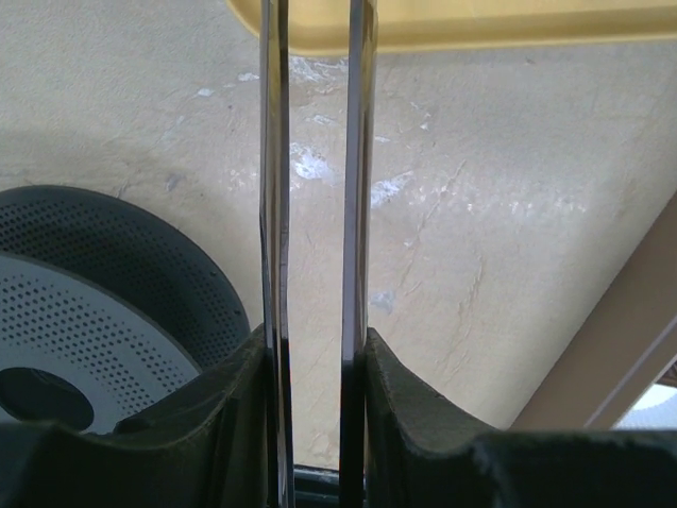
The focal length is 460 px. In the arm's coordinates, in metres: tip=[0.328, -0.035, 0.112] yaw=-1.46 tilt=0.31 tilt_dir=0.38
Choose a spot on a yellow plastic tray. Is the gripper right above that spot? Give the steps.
Yellow plastic tray: at (422, 26)
Spot straight below the gripper: (345, 199)
Error right in the image ~ 0.030 m
Error up in the image ~ 0.084 m
Image right, in the arm's axes = (cos(yaw), sin(yaw)) = (cos(-1.46), sin(-1.46)) = (0.111, -0.994)
Image up, in the arm's axes = (-sin(yaw), cos(yaw)) = (0.994, 0.111)
Move = error right * image right + error up * image up = 0.030 * (0.111, -0.994) + 0.084 * (0.994, 0.111) = (0.087, -0.020) m
New position = tip + move = (0.328, -0.035) + (0.087, -0.020) = (0.415, -0.055) m
Distance to move = sqrt(0.087**2 + (-0.020)**2) = 0.089 m
Lined up (within 0.02 m)? 0.089 >= 0.02, so no
